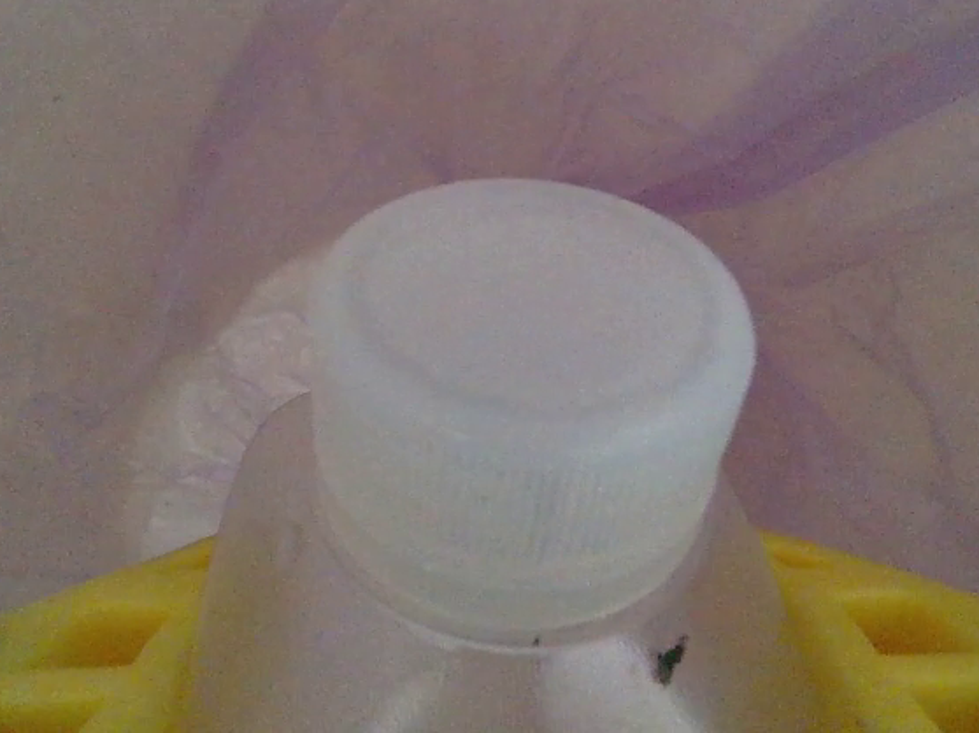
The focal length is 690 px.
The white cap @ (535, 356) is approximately 4 cm in width.
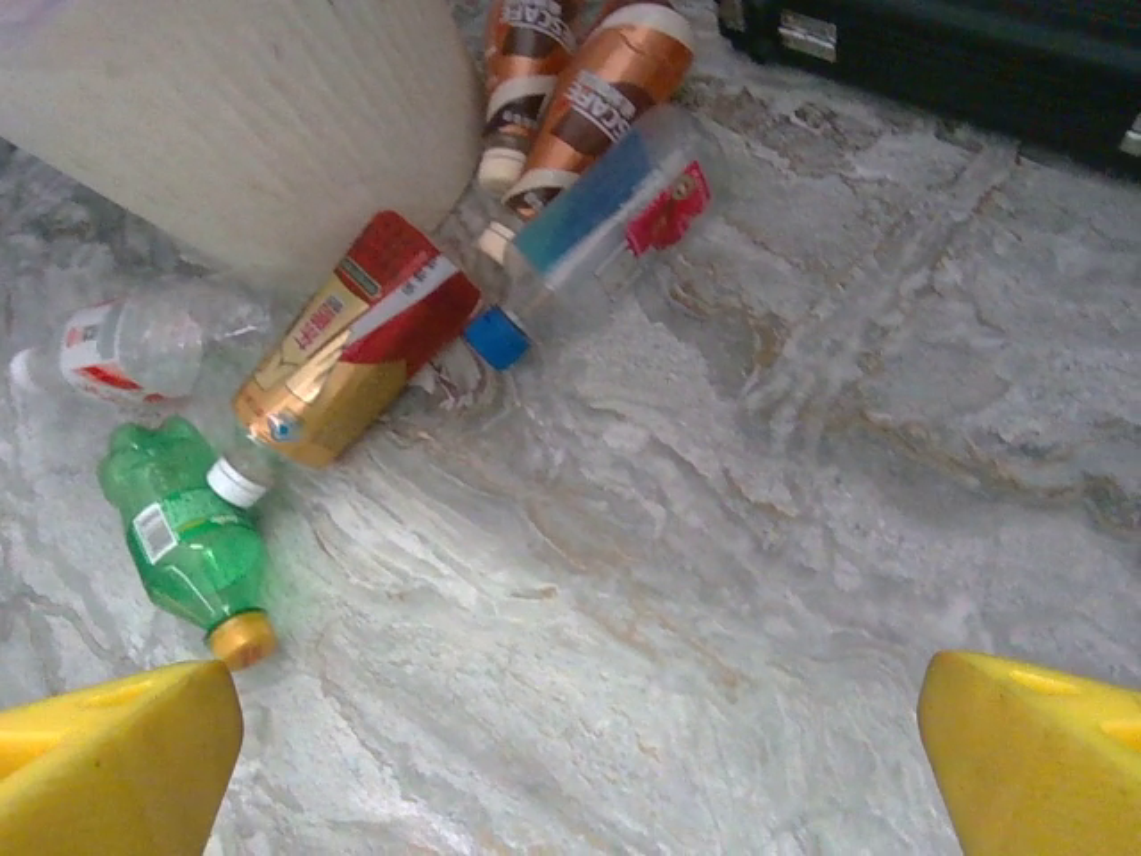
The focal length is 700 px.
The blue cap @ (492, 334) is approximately 3 cm in width.
